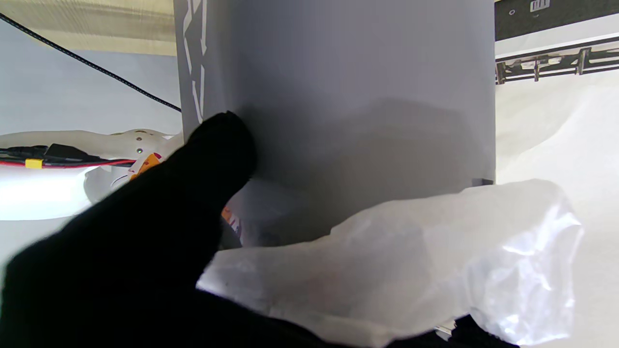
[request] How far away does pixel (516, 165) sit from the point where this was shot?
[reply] 16.7 in, roughly.
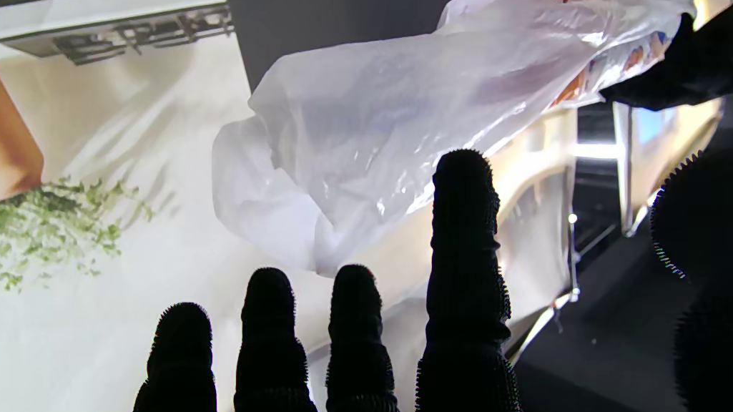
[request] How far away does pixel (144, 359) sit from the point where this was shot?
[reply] 20.1 in, roughly.
